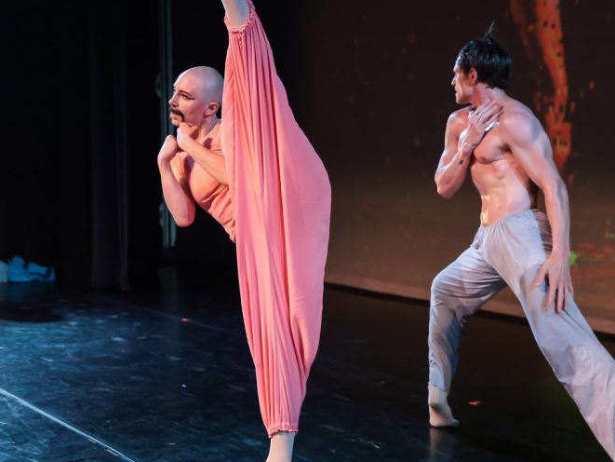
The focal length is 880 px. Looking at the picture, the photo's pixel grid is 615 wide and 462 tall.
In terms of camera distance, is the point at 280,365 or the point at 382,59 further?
the point at 382,59

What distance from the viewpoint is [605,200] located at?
542cm

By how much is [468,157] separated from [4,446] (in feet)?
6.46

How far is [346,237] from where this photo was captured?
7314 mm

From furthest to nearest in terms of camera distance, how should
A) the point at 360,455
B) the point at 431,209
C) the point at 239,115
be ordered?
the point at 431,209
the point at 360,455
the point at 239,115

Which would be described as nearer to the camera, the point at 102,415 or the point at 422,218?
the point at 102,415

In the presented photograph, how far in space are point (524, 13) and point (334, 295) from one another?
2.51 m

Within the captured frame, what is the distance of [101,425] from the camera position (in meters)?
3.48

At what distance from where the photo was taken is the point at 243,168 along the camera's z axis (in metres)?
2.58

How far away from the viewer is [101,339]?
16.7ft

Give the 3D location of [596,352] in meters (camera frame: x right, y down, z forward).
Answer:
(0.91, 0.38, 2.83)

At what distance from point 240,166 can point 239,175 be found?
1.1 inches

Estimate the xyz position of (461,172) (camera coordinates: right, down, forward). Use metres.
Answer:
(0.55, -0.21, 3.20)

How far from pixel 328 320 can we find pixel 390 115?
1856 millimetres

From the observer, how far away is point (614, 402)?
279cm

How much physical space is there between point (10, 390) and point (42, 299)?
2.66m

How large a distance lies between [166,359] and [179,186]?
1976 millimetres

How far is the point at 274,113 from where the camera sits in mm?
2555

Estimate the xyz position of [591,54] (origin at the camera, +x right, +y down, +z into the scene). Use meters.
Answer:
(1.73, -1.08, 5.43)

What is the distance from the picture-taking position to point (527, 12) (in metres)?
5.75

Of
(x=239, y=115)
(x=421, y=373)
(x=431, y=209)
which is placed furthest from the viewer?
(x=431, y=209)

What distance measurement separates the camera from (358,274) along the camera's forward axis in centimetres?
719

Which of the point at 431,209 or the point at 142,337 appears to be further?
the point at 431,209
